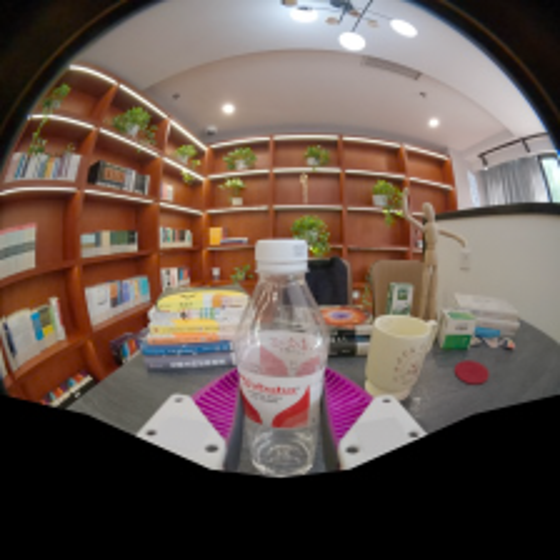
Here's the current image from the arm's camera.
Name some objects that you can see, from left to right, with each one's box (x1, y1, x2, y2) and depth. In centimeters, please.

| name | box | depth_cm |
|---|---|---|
| book | [142, 352, 235, 370] | 35.6 |
| green potted plant | [218, 178, 248, 205] | 232.8 |
| green potted plant | [222, 148, 258, 170] | 221.3 |
| green potted plant | [230, 265, 252, 282] | 255.3 |
| green potted plant | [290, 215, 330, 258] | 223.6 |
| black office chair | [305, 258, 352, 305] | 104.5 |
| green potted plant | [305, 145, 330, 170] | 212.9 |
| book | [320, 305, 372, 335] | 49.1 |
| cream ceramic mug | [365, 315, 438, 400] | 23.4 |
| green potted plant | [372, 180, 402, 225] | 203.3 |
| green white box | [385, 282, 412, 315] | 43.8 |
| wooden mannequin figure | [402, 188, 468, 320] | 44.2 |
| green white box | [438, 310, 475, 350] | 35.1 |

